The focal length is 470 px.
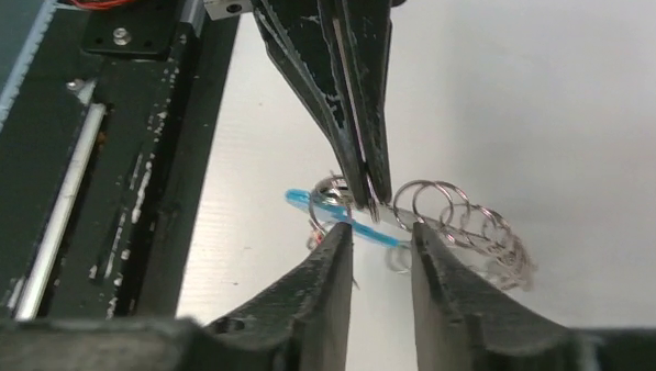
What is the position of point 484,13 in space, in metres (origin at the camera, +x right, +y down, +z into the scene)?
(0.142, -0.156, 0.412)

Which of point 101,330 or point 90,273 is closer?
point 101,330

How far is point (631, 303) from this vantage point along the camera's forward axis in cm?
30.1

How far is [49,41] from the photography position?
0.416 m

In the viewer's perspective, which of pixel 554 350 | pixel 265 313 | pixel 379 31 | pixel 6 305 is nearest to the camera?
pixel 554 350

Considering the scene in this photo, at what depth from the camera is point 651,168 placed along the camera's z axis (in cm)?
34.0

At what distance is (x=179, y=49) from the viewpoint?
407 millimetres

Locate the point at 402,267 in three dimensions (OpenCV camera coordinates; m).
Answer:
(0.052, 0.056, 0.324)

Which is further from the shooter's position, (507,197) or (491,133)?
(491,133)

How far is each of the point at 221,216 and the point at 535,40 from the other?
0.304 metres

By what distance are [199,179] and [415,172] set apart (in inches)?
6.41

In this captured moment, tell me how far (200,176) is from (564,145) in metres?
0.283

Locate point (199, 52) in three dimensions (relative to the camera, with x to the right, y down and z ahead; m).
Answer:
(-0.109, -0.115, 0.419)

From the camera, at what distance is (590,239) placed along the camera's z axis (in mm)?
321

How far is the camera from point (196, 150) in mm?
380

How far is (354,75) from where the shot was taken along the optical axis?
0.474ft

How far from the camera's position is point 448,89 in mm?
381

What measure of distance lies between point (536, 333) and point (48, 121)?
405 millimetres

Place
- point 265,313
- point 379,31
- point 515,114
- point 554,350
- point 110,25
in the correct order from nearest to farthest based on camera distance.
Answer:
1. point 554,350
2. point 265,313
3. point 379,31
4. point 515,114
5. point 110,25

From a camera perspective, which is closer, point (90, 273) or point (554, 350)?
point (554, 350)

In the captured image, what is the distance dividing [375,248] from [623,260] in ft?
0.584

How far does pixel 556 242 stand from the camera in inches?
12.71

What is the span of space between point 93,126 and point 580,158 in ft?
1.235
